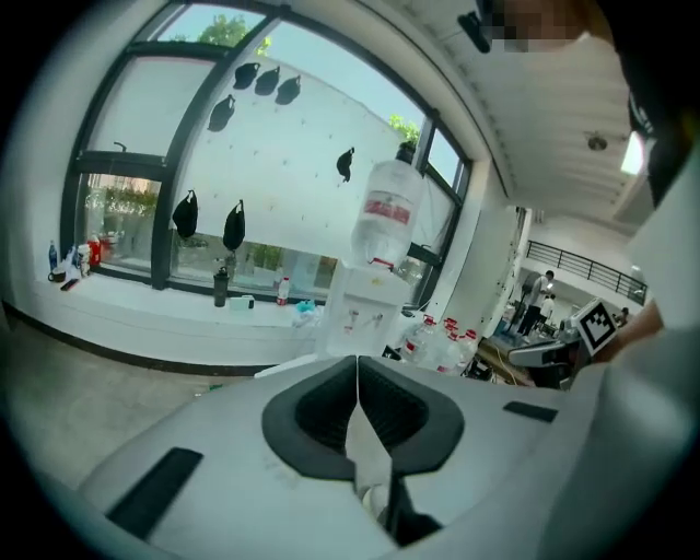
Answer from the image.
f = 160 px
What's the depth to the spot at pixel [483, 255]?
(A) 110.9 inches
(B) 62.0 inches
B

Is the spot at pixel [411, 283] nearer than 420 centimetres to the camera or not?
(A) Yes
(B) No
A

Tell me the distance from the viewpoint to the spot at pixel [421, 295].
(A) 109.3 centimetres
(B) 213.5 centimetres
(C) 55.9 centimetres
B

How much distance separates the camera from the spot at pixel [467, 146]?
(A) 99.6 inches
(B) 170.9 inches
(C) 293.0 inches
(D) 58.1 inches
D

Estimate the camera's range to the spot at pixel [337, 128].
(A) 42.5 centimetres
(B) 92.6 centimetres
B

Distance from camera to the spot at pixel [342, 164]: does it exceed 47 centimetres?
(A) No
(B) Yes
B

